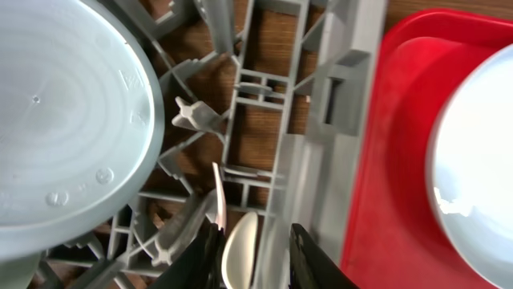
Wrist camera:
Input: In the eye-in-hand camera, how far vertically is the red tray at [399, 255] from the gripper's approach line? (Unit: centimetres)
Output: Nudge it 8.9 cm down.
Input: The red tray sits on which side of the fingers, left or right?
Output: Right, that's it.
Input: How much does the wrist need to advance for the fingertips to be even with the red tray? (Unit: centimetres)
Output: 6.8 cm from the fingertips.
